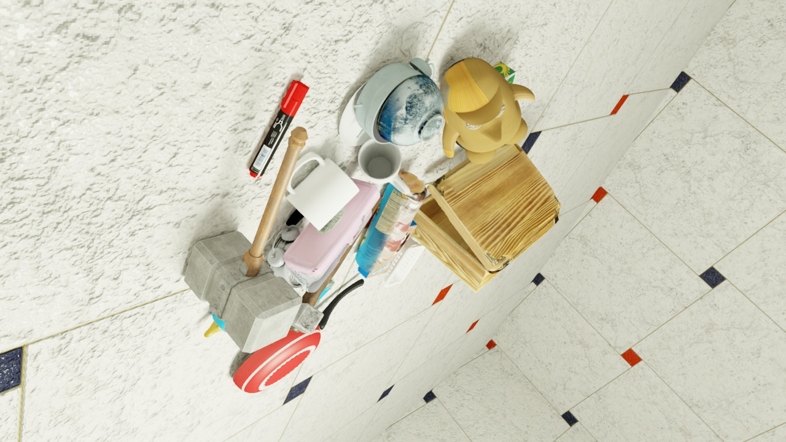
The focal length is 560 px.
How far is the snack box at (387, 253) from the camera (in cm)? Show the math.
Opposite edges: (413, 221), (370, 277)
True size ≈ 16.1 cm
Size in the image = sqrt((413 - 370)^2 + (277 - 221)^2) = 71 px
Depth = focal length * true size / size in the image = 560 * 16.1 / 71 = 127.0 cm
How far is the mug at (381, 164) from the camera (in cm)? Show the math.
Opposite edges: (361, 145), (411, 194)
True size ≈ 11.8 cm
Size in the image = sqrt((411 - 361)^2 + (194 - 145)^2) = 70 px
Depth = focal length * true size / size in the image = 560 * 11.8 / 70 = 94.4 cm
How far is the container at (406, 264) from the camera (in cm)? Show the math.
Opposite edges: (416, 242), (388, 287)
True size ≈ 12.9 cm
Size in the image = sqrt((416 - 388)^2 + (287 - 242)^2) = 53 px
Depth = focal length * true size / size in the image = 560 * 12.9 / 53 = 136.3 cm
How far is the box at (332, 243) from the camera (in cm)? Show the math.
Opposite edges: (368, 183), (292, 282)
True size ≈ 21.3 cm
Size in the image = sqrt((368 - 292)^2 + (282 - 183)^2) = 125 px
Depth = focal length * true size / size in the image = 560 * 21.3 / 125 = 95.4 cm
